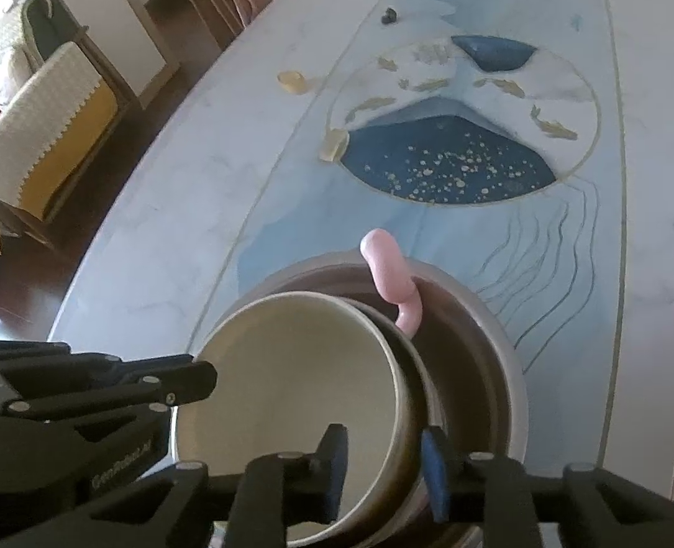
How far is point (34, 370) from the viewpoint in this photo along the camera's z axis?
152 millimetres

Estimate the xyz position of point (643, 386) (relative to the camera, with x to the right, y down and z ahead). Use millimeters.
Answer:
(179, 62, 222)

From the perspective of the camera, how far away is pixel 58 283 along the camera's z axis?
1595 mm

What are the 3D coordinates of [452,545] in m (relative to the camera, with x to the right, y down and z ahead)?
(0.048, 0.115, 0.168)

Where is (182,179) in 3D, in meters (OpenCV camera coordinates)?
(-0.156, -0.096, 0.441)

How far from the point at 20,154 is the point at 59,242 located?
0.433 metres

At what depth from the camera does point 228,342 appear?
0.197m

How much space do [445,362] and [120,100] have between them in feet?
6.874

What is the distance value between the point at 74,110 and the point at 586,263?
196.3 centimetres

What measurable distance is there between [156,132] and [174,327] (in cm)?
185.7

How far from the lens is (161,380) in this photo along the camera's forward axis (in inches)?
6.97

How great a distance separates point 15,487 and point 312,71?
1.572 ft

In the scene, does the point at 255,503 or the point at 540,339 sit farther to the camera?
the point at 540,339

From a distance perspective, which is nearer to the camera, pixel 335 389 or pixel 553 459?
pixel 335 389

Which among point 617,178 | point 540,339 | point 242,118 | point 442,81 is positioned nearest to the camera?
point 540,339

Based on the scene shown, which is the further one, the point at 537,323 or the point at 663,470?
the point at 537,323

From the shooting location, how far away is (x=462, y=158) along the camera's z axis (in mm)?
349

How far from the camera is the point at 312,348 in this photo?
189 millimetres

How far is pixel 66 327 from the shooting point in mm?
393

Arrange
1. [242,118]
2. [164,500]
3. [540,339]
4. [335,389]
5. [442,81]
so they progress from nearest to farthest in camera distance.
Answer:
[164,500]
[335,389]
[540,339]
[442,81]
[242,118]

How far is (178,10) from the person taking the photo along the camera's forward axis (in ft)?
9.221

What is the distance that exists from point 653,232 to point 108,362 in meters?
0.337

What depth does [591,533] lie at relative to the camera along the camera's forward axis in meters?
0.056
